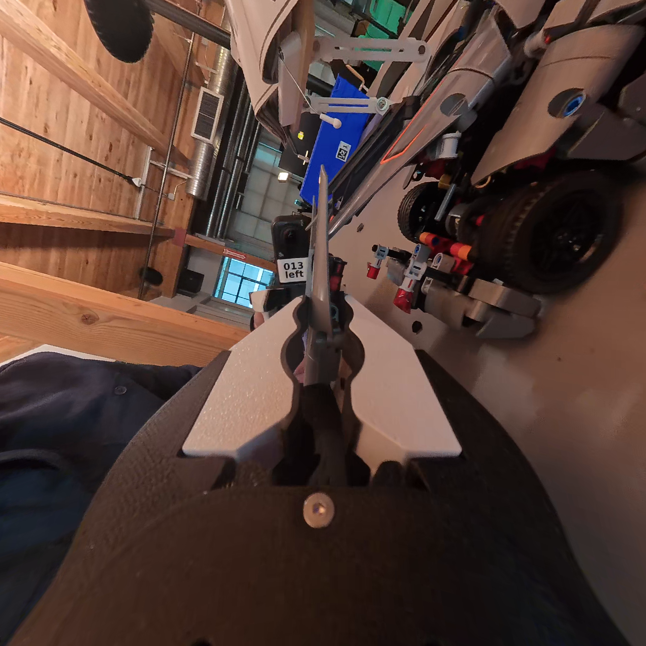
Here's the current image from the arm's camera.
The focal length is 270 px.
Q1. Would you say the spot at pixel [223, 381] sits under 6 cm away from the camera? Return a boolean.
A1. false

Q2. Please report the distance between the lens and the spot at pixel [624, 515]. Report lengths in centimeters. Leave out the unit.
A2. 8.1

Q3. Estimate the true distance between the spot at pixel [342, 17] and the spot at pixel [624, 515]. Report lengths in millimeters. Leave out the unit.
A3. 6081

